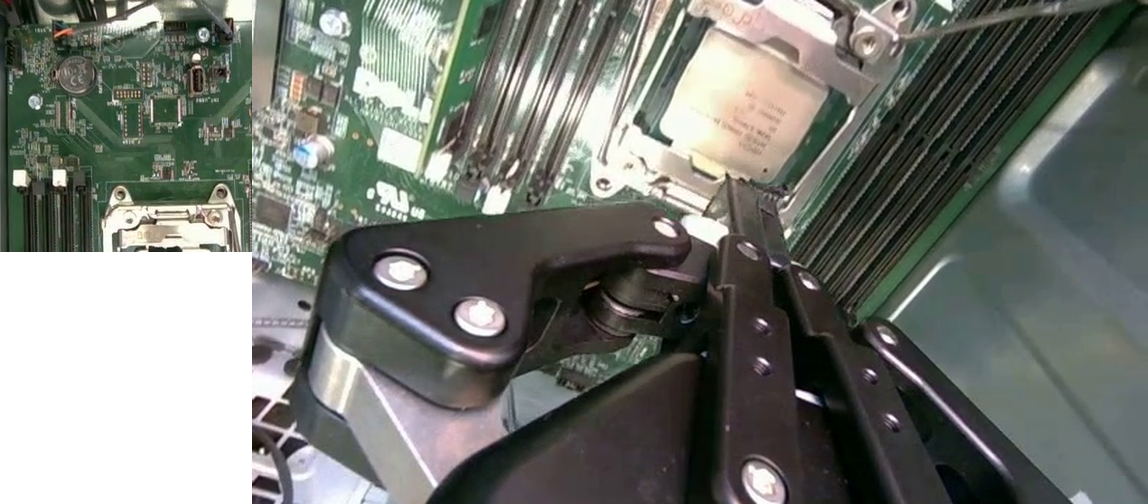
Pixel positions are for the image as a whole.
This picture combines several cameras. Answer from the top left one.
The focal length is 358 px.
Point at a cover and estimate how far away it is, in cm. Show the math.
Position in the image: (168, 224)
Edges: (102, 244), (241, 241)
Apparent size = √((241 - 102)² + (244 - 241)²) = 139 px
Actual size ≈ 7.5 cm
Depth = focal length · actual size / apparent size = 358 · 7.5 / 139 = 19.3 cm
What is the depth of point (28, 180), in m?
0.186
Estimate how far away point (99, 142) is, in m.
0.199
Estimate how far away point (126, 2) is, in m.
0.216
